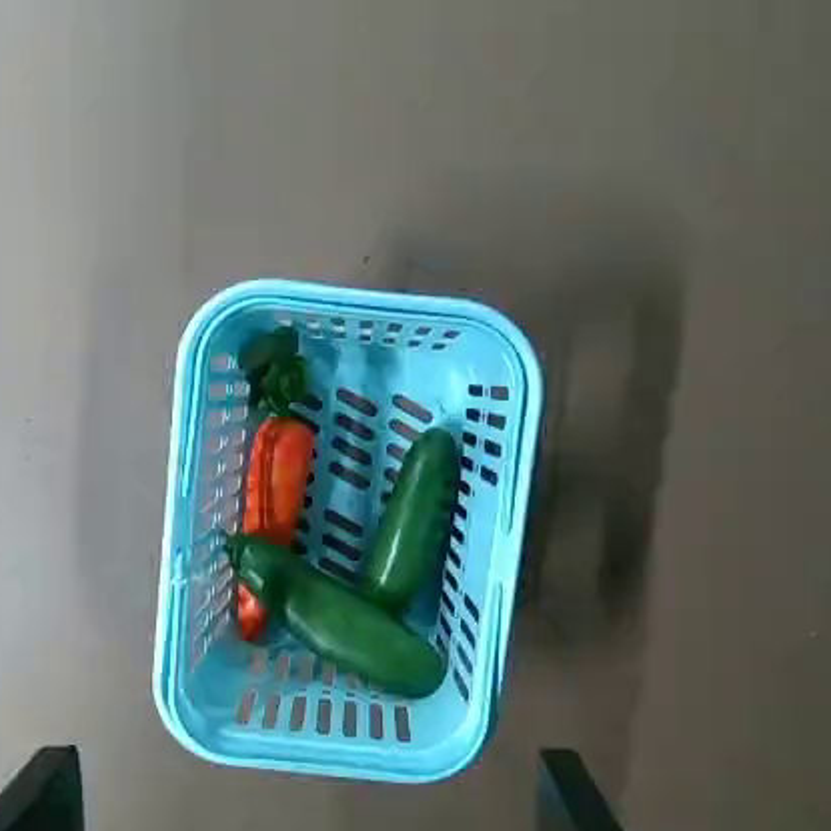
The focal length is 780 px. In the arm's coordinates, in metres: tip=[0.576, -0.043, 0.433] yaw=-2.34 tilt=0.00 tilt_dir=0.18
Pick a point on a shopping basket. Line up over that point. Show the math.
Shopping basket: at (195, 501)
Spot straight below the gripper: (350, 492)
Error right in the picture ≈ -0.085 m
Error up in the picture ≈ 0.012 m
Picture right, in the arm's axes = (cos(yaw), sin(yaw)) = (cos(-2.34), sin(-2.34)) = (-0.696, -0.718)
Picture up, in the arm's axes = (-sin(yaw), cos(yaw)) = (0.718, -0.696)
Move = error right × picture right + error up × picture up = -0.085 × (-0.696, -0.718) + 0.012 × (0.718, -0.696) = (0.068, 0.053) m
Target = tip + move = (0.576, -0.043) + (0.068, 0.053) = (0.644, 0.010) m
Distance to move = √(0.068² + 0.053²) = 0.086 m
Lined up to begin with (within 0.02 m)? 0.086 ≥ 0.02, so no
